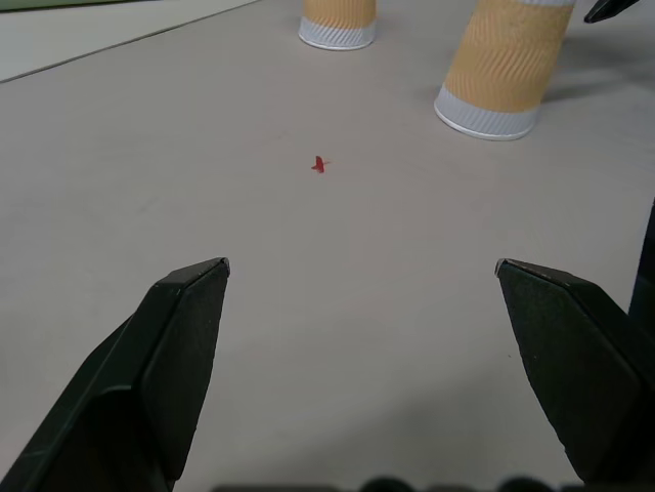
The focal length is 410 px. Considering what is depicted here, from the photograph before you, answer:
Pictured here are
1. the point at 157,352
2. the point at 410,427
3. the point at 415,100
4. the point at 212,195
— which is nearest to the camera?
the point at 157,352

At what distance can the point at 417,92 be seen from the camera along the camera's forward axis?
322 millimetres

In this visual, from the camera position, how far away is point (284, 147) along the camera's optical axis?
0.258 meters

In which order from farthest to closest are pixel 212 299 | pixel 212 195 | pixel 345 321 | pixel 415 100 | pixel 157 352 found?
pixel 415 100 > pixel 212 195 > pixel 345 321 > pixel 212 299 > pixel 157 352

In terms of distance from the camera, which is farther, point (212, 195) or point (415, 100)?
point (415, 100)

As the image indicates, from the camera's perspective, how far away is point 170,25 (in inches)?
15.09

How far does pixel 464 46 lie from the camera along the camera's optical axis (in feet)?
0.872

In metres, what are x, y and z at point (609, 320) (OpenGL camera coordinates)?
(0.048, -0.012, -0.068)

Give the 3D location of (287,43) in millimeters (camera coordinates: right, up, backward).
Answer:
(-37, 188, -373)

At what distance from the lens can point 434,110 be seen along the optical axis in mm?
306

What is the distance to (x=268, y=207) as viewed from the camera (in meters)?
0.220

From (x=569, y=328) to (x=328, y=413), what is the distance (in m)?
0.097

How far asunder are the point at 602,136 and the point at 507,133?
8.0 cm

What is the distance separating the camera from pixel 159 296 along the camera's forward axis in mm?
73

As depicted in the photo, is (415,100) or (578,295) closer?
(578,295)

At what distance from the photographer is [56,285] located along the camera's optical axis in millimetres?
179

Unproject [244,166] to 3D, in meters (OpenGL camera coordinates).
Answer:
(-0.050, 0.048, -0.242)

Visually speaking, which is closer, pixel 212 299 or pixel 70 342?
pixel 212 299

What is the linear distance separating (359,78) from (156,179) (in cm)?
19.0

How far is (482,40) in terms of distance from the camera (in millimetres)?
251

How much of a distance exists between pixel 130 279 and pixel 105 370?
5.30 inches

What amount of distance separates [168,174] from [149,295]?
0.581 ft

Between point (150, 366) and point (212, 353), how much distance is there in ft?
0.097
